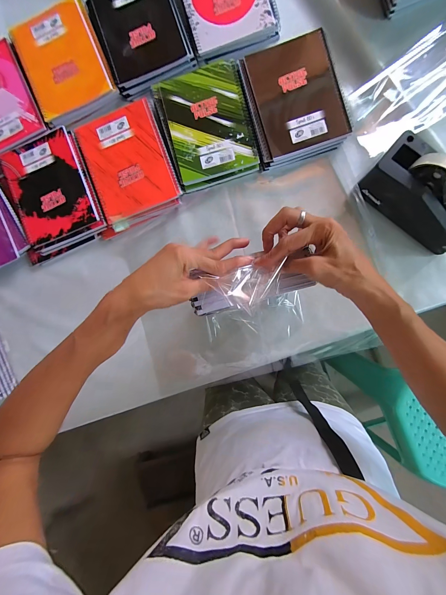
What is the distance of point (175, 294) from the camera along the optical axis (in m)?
0.261

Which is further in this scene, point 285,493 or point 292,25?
point 292,25

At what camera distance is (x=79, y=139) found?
1.608 ft

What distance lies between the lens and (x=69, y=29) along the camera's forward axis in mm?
490

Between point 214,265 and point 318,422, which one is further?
point 318,422

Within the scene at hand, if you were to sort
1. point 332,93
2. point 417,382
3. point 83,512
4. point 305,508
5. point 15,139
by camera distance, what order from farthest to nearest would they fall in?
1. point 83,512
2. point 15,139
3. point 332,93
4. point 417,382
5. point 305,508

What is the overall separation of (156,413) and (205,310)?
4.317ft

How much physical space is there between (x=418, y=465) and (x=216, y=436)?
0.639 metres

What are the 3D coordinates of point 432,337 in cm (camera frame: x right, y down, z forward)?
(21.4, 4.1, 25.5)

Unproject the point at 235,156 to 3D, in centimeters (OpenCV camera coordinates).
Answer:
(2.3, -26.5, 46.7)

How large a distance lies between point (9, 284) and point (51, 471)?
48.76 inches

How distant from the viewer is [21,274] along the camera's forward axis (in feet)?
1.753

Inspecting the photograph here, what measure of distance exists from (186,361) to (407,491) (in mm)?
860

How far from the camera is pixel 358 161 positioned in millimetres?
473

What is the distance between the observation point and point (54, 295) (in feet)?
1.793

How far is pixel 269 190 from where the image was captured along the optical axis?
50.2cm

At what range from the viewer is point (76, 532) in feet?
4.614

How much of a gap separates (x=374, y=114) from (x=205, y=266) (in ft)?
1.535

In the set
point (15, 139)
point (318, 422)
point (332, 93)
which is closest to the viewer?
point (318, 422)

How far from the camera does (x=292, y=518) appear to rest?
0.222 m

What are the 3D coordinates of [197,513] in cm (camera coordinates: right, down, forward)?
(-2.3, 20.2, 23.3)

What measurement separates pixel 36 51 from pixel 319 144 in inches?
23.08
